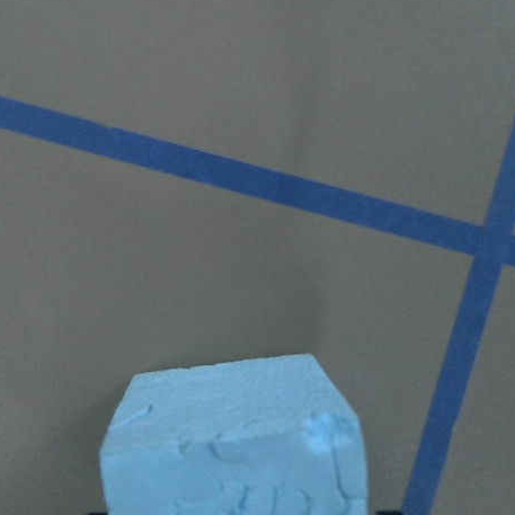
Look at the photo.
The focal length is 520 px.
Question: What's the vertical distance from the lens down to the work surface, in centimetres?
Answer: approx. 18cm

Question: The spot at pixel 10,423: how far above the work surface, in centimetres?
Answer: approx. 0cm

